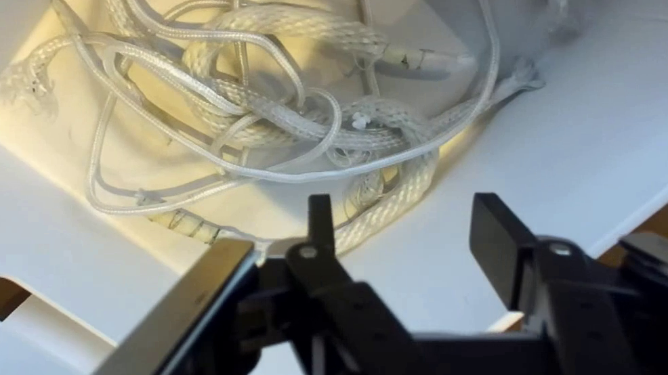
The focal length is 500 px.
the spot at pixel x=411, y=200 range from camera: 35.7 centimetres.
the spot at pixel x=416, y=319 observed depth: 27.7 centimetres.
nearest to cam (the spot at pixel x=373, y=317|the spot at pixel x=9, y=105): The spot at pixel x=373, y=317.
depth at the spot at pixel x=468, y=0: 33.1 centimetres.
estimated depth of the spot at pixel x=91, y=130: 34.2 centimetres.
